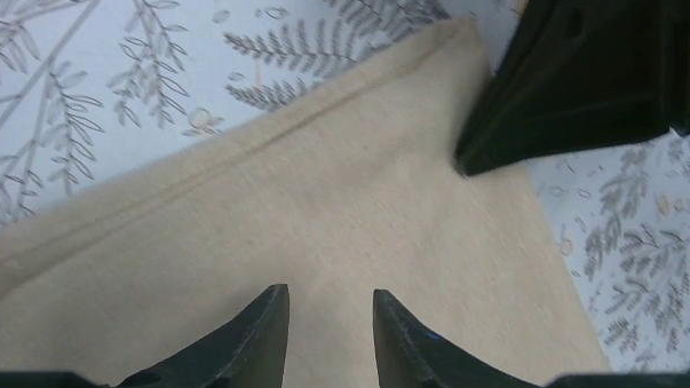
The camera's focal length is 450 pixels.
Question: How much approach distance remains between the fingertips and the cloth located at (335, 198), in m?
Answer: 0.058

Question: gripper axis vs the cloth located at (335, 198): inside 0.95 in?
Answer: Yes.

